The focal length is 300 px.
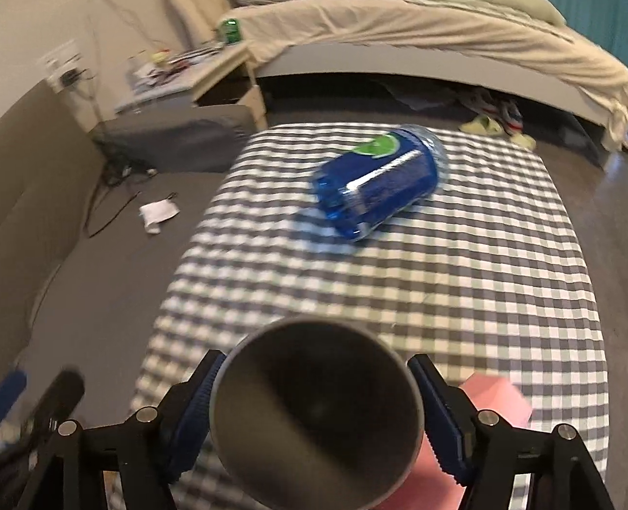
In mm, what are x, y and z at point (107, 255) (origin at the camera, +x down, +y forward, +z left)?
(-9, 585, 488)

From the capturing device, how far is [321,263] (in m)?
0.243

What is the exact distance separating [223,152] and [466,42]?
1.005m

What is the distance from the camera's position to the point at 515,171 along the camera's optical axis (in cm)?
28.3

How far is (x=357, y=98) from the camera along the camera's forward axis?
4.657 ft

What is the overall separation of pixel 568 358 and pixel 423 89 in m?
1.628

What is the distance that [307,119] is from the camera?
132.6 cm

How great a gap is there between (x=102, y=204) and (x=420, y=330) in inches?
35.26

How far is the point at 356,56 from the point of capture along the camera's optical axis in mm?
1024

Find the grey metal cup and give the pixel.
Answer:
[316,417]

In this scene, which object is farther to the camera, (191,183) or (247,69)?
(247,69)

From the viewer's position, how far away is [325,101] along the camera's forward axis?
142.8 cm

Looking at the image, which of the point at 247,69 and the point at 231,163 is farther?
the point at 247,69

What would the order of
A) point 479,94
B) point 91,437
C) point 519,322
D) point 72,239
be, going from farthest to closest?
point 479,94, point 72,239, point 519,322, point 91,437

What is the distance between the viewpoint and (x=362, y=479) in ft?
0.258

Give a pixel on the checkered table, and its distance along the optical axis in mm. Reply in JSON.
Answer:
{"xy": [489, 291], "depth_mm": 206}

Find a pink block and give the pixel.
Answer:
(421,494)

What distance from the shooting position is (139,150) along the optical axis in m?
0.698

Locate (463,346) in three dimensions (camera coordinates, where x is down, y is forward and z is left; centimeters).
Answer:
(6.3, 18.5, -10.6)

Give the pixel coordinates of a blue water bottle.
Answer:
(379,179)

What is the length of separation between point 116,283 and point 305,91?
4.687ft
